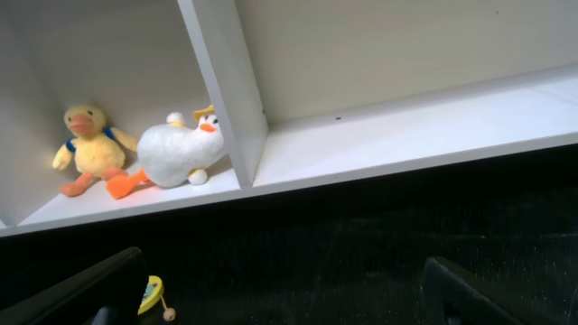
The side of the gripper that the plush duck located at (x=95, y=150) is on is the left.
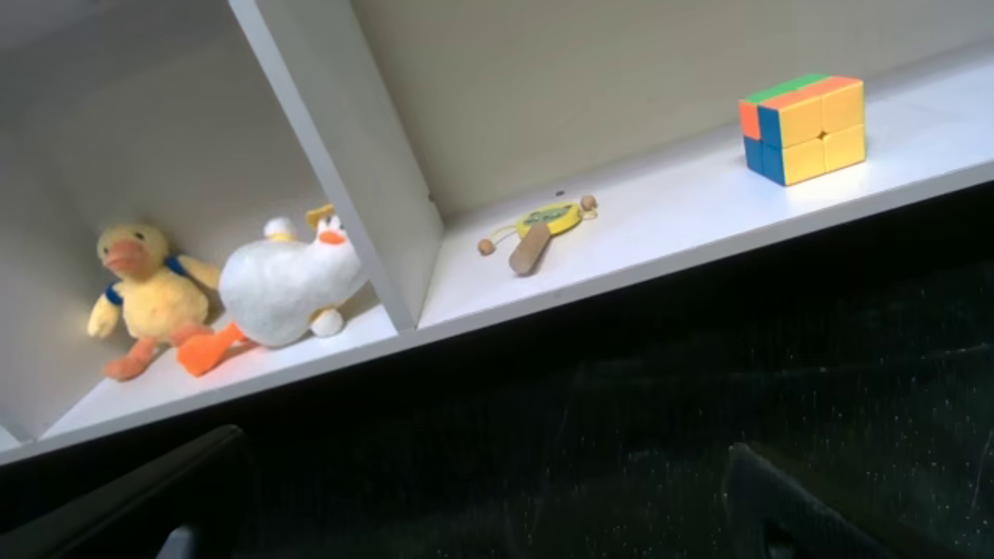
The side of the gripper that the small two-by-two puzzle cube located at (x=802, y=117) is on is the right.
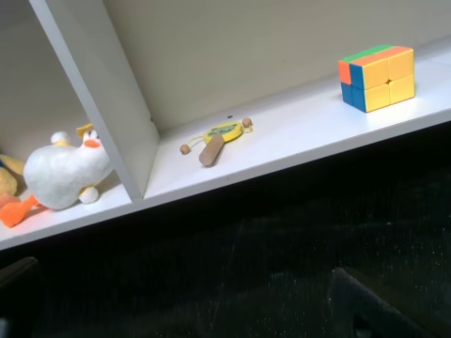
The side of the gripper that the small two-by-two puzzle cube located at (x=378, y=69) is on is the right.
